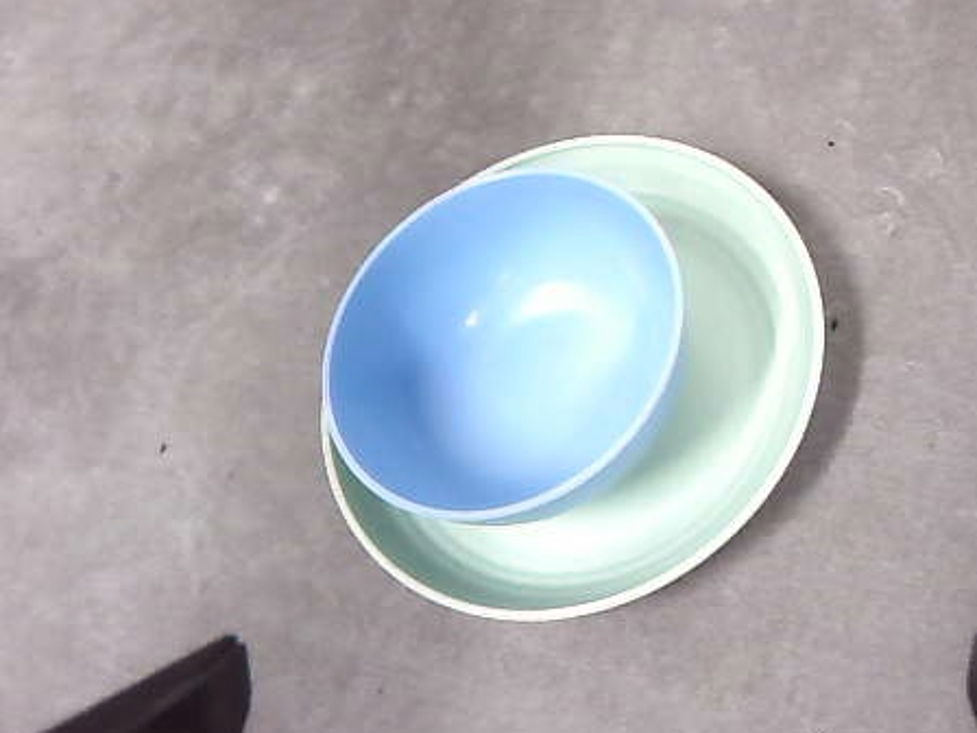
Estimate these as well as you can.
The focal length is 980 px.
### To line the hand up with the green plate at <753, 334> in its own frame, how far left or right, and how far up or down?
right 55 mm, down 29 mm

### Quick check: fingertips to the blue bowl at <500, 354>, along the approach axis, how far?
283 mm

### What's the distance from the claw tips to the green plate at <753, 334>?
264 mm

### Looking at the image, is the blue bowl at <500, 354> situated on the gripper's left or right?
left

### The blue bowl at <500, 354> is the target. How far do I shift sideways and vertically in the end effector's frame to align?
left 45 mm, down 45 mm

